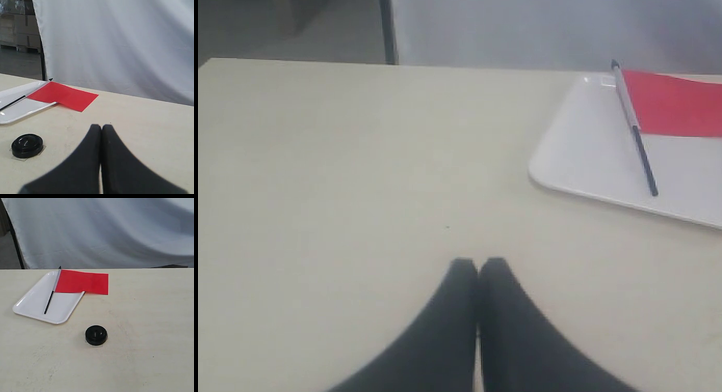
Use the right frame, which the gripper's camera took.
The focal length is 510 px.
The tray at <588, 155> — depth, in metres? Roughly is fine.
0.49 m

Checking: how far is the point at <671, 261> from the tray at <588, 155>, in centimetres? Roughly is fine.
14 cm

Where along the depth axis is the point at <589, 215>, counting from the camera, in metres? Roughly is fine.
0.42 m

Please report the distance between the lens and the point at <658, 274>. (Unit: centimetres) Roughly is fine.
37 cm

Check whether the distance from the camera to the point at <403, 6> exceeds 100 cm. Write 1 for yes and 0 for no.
0

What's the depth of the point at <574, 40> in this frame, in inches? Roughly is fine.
35 in

